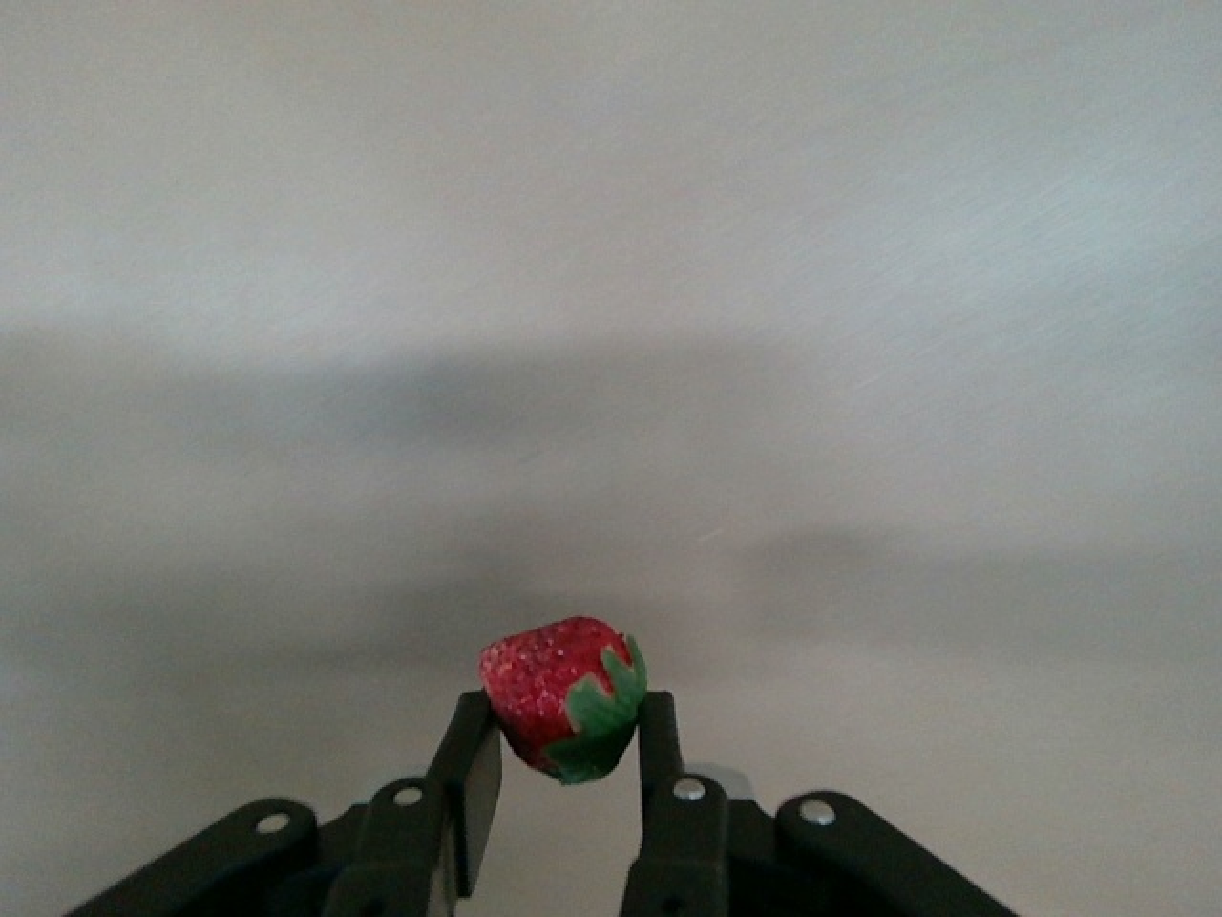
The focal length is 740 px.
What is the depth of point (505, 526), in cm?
25.4
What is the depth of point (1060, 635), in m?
0.229
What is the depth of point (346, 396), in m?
0.256
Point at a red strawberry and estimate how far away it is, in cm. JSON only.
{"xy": [566, 679], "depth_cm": 14.2}
